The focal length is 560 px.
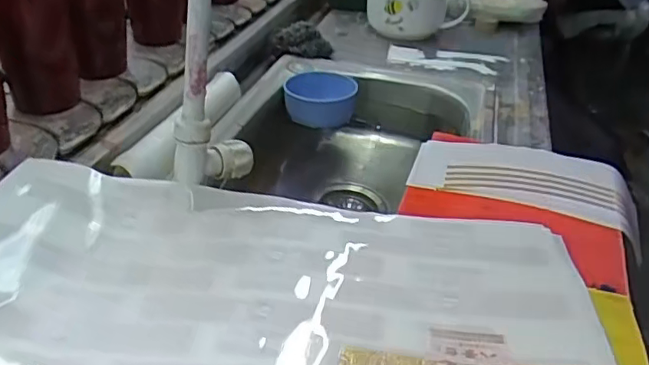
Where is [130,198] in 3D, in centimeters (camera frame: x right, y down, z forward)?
(-18.9, 1.6, 54.5)

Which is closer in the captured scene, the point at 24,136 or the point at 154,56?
the point at 24,136

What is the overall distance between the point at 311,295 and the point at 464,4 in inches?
33.65

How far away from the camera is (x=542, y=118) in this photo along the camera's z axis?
2.593 ft

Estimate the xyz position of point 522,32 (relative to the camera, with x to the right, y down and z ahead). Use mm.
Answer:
(424, -321, 1201)

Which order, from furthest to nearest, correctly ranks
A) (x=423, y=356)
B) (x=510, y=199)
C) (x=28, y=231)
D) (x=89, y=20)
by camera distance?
(x=89, y=20)
(x=510, y=199)
(x=28, y=231)
(x=423, y=356)

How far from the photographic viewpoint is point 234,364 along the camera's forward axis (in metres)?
0.403

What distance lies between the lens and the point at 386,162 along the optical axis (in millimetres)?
816

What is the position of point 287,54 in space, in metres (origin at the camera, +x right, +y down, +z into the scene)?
(-0.062, -0.215, 0.940)

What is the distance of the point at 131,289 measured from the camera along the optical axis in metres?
0.459

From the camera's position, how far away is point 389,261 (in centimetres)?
50.6

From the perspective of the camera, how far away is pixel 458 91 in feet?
2.806

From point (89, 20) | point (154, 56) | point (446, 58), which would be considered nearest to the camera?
point (89, 20)

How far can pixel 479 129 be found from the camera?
79.9 cm

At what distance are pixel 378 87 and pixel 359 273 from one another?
1.598 ft

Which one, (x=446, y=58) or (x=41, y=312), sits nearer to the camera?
(x=41, y=312)

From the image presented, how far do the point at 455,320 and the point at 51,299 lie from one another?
12.56 inches

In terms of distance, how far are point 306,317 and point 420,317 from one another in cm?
9.1

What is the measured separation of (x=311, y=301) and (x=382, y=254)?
9.2 centimetres

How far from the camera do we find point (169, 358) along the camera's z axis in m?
0.408

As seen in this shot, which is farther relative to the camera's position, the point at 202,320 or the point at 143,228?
the point at 143,228

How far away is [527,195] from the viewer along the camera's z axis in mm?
610

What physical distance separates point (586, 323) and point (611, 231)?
0.155m
